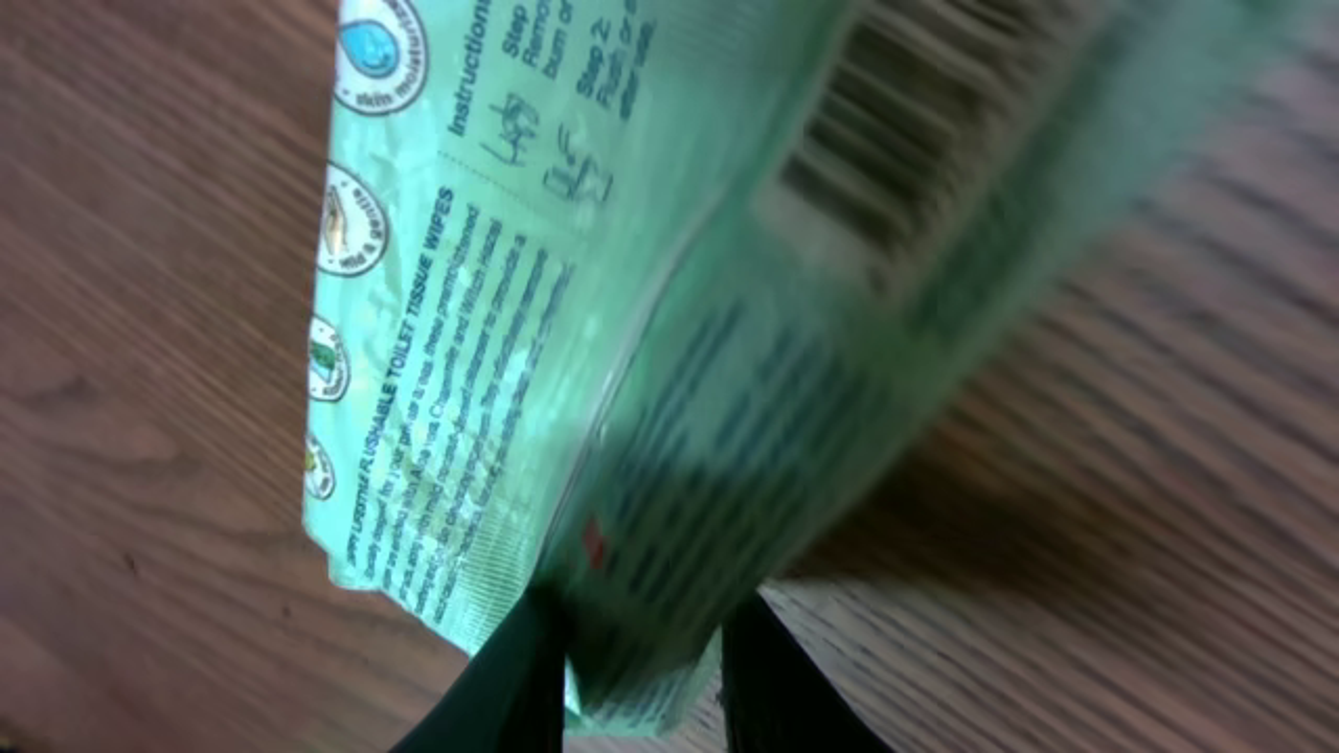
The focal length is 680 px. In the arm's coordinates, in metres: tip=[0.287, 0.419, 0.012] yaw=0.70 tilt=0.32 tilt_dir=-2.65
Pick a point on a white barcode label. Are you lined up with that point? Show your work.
White barcode label: at (950, 65)
Going straight down, the gripper lands at: (661, 622)
Error right in the picture ~ 0.029 m
Error up in the picture ~ 0.071 m
Picture right, in the arm's axes = (cos(yaw), sin(yaw)) = (cos(0.70), sin(0.70)) = (0.765, 0.644)
Picture up, in the arm's axes = (-sin(yaw), cos(yaw)) = (-0.644, 0.765)
Move = error right * picture right + error up * picture up = 0.029 * (0.765, 0.644) + 0.071 * (-0.644, 0.765) = (-0.024, 0.073) m
New position = tip + move = (0.287, 0.419) + (-0.024, 0.073) = (0.263, 0.492) m
Length of the move = sqrt((-0.024)**2 + 0.073**2) = 0.077 m
Lined up (within 0.02 m)? 0.077 >= 0.02, so no
